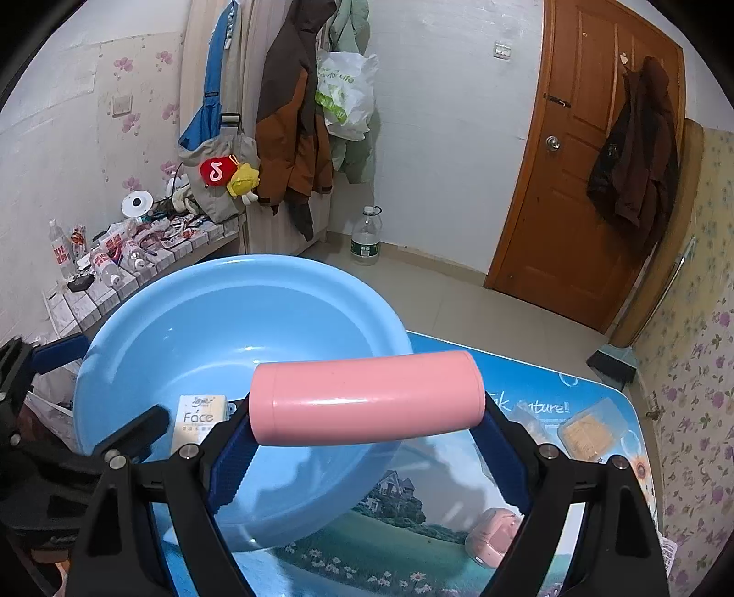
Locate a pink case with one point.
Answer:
(493, 542)

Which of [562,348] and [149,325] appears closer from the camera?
[149,325]

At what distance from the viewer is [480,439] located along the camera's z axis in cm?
9.5

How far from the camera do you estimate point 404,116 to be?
1.156 meters

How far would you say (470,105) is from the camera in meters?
1.004

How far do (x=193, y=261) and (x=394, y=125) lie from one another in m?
1.144

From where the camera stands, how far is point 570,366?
3.619ft

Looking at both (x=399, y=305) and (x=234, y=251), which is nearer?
(x=234, y=251)

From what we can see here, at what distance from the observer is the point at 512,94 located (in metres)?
0.883

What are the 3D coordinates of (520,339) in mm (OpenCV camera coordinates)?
(744, 118, 1227)

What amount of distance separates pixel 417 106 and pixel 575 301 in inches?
54.39

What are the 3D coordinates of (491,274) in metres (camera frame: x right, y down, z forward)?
(0.698, -0.227, 1.471)

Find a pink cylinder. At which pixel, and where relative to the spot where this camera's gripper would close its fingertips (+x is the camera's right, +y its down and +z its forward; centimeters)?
(367, 397), offset (-0.1, -0.8, -3.5)

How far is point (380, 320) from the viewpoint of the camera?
0.213 m

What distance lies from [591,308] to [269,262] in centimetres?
176.6

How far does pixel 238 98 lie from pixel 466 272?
4.624 feet

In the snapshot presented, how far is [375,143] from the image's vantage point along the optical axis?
4.245 feet

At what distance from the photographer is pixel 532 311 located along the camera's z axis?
1415 millimetres

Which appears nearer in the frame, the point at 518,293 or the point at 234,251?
the point at 234,251

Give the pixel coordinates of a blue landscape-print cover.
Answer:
(542, 404)
